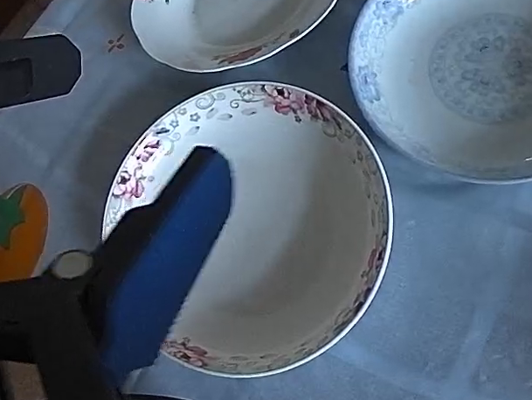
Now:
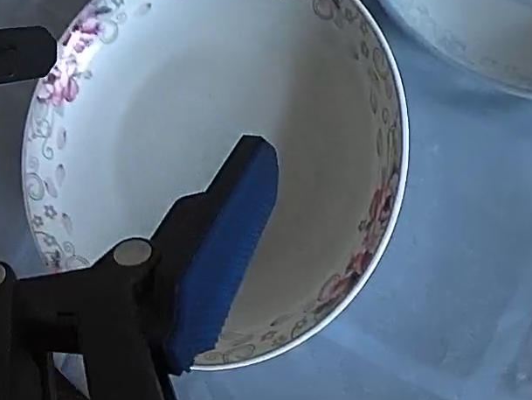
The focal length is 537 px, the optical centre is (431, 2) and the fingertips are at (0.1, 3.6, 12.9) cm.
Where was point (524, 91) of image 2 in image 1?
[473, 178]
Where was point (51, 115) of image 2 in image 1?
[123, 207]
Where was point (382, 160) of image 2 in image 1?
[375, 229]
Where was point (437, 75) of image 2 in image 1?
[410, 172]
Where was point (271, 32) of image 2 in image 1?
[292, 148]
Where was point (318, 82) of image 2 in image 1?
[328, 180]
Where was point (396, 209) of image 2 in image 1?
[385, 260]
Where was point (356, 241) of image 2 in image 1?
[359, 283]
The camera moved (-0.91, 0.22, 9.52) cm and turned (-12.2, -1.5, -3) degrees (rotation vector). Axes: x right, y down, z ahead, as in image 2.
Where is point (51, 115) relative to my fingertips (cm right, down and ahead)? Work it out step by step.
Match in image 1: (123, 207)
Lens distortion: too large to triangulate
Depth by eye ~ 19.6 cm
Right of the camera ~ -17.3 cm
Down from the camera ~ 5.2 cm
From the fingertips = (right, down, depth) - fingertips = (-17.3, 5.2, 19.6) - (0.1, 3.6, 12.9) = (-17.4, 1.6, 6.7) cm
Would closing now pinch that exact spot? no
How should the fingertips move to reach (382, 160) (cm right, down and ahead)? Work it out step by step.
Match in image 1: (375, 229)
Lens distortion: too large to triangulate
Depth by eye ~ 18.4 cm
Right of the camera ~ -1.7 cm
Down from the camera ~ 5.6 cm
From the fingertips = (right, down, depth) - fingertips = (-1.7, 5.6, 18.4) - (0.1, 3.6, 12.9) = (-1.8, 2.0, 5.5) cm
Would closing now pinch that exact spot? no
